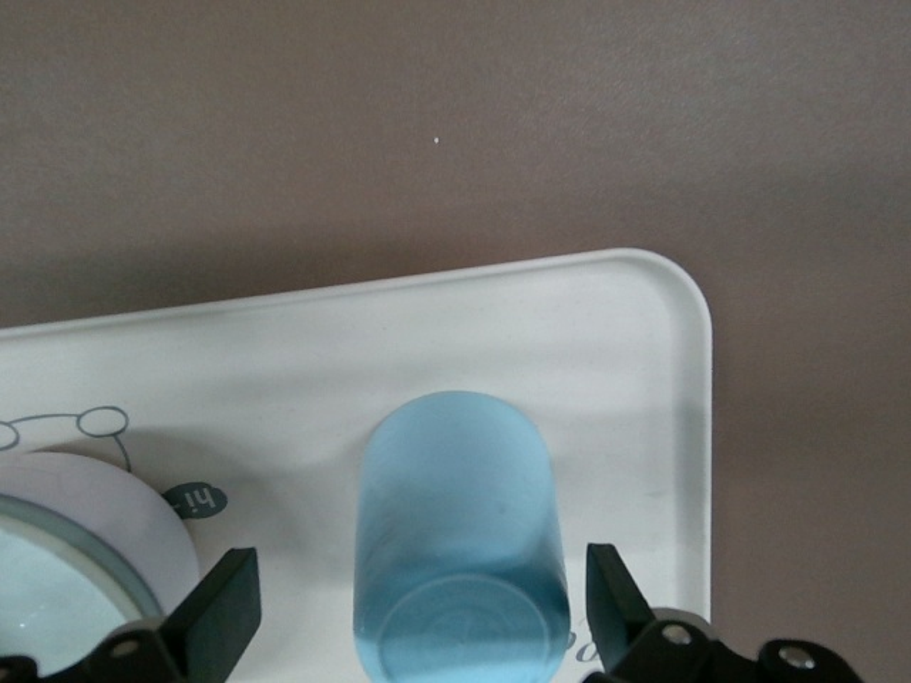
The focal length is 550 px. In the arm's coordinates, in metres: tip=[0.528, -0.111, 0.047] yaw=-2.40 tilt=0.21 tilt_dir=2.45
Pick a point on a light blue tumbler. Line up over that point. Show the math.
Light blue tumbler: at (456, 548)
Where the gripper would land: (425, 556)
Offset right in the picture ~ 0.010 m
Offset up in the picture ~ 0.022 m
Picture right, in the arm's axes = (cos(yaw), sin(yaw)) = (cos(-2.40), sin(-2.40)) = (-0.737, -0.675)
Picture up, in the arm's axes = (-sin(yaw), cos(yaw)) = (0.675, -0.737)
Move = offset right * picture right + offset up * picture up = 0.010 * (-0.737, -0.675) + 0.022 * (0.675, -0.737) = (0.007, -0.023) m
New position = tip + move = (0.528, -0.111) + (0.007, -0.023) = (0.535, -0.134) m
Distance to move = sqrt(0.007**2 + (-0.023)**2) = 0.024 m
Lined up before moving (within 0.02 m)? 0.024 >= 0.02, so no
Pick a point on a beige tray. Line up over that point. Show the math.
Beige tray: at (570, 320)
Where the gripper would land: (425, 556)
Offset right in the picture ~ 0.053 m
Offset up in the picture ~ 0.057 m
Picture right, in the arm's axes = (cos(yaw), sin(yaw)) = (cos(-2.40), sin(-2.40)) = (-0.737, -0.675)
Picture up, in the arm's axes = (-sin(yaw), cos(yaw)) = (0.675, -0.737)
Move = offset right * picture right + offset up * picture up = 0.053 * (-0.737, -0.675) + 0.057 * (0.675, -0.737) = (-0.001, -0.078) m
New position = tip + move = (0.528, -0.111) + (-0.001, -0.078) = (0.527, -0.189) m
Distance to move = sqrt((-0.001)**2 + (-0.078)**2) = 0.078 m
Lined up before moving (within 0.02 m)? 0.078 >= 0.02, so no
